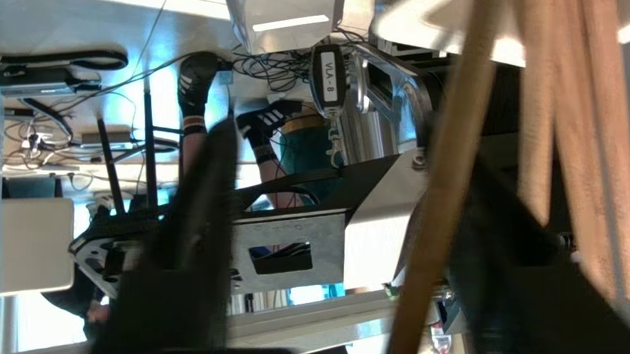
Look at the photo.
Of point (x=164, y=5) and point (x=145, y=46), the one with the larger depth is point (x=145, y=46).
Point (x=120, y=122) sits 1.606m from the camera.
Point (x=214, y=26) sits 1.099m from the camera.
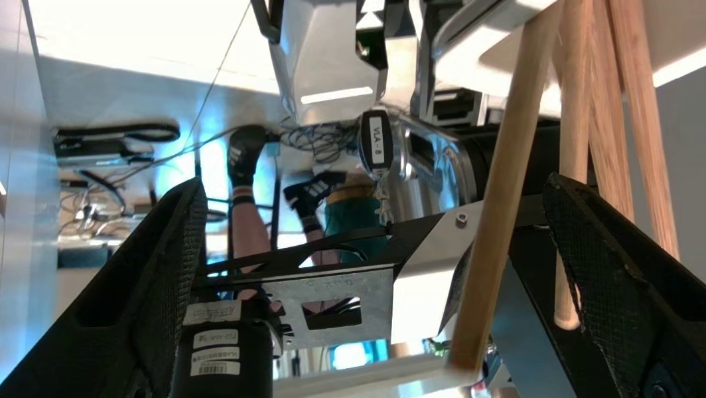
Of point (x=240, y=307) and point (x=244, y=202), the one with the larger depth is point (x=244, y=202).
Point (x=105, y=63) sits 0.935m from the camera.
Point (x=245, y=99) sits 1.134m from the camera.
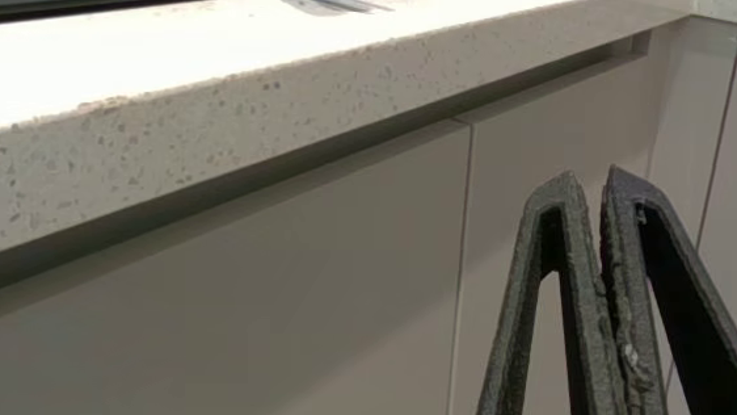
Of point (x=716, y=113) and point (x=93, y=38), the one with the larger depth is point (x=716, y=113).
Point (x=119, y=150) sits 0.318m from the camera.
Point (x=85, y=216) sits 0.313m from the camera.
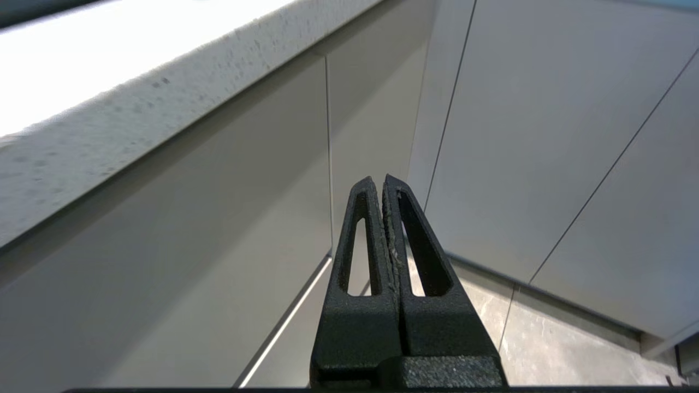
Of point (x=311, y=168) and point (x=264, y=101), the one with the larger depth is point (x=311, y=168).
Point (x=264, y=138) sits 0.328m from the camera.
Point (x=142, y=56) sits 0.193m from the camera.
